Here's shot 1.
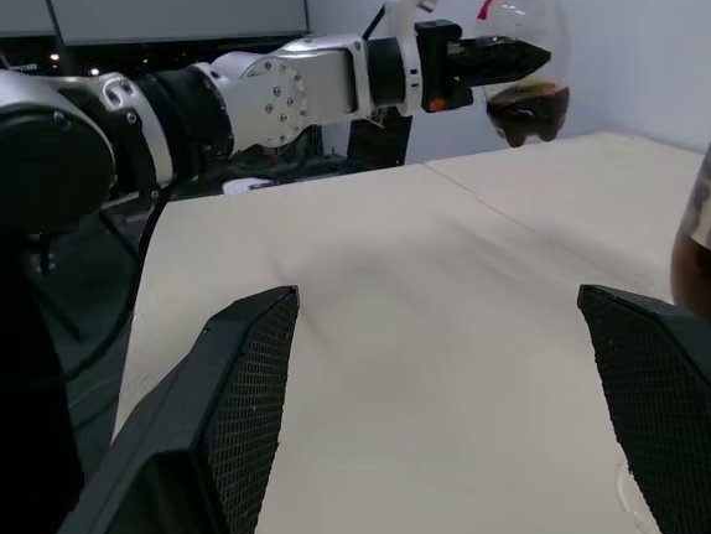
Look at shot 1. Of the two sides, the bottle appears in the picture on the right.
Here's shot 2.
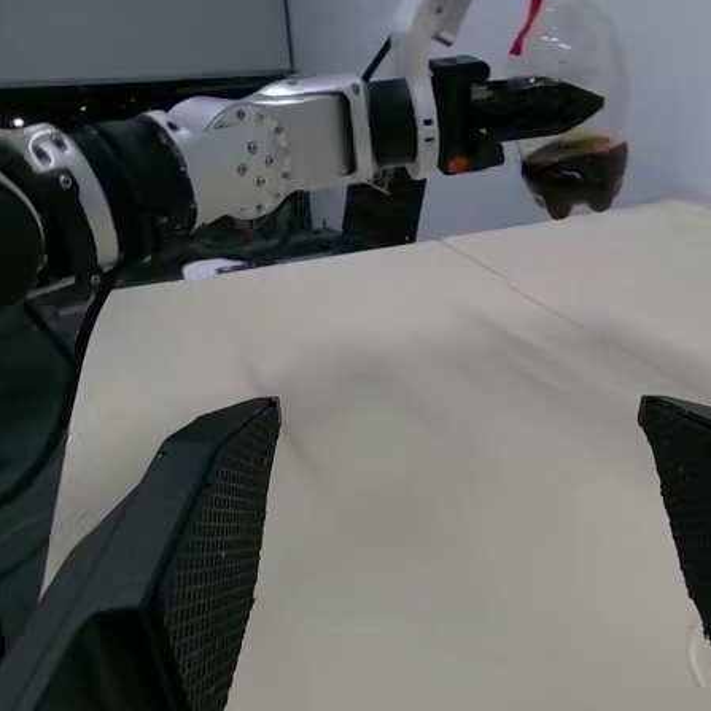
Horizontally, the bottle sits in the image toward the right.
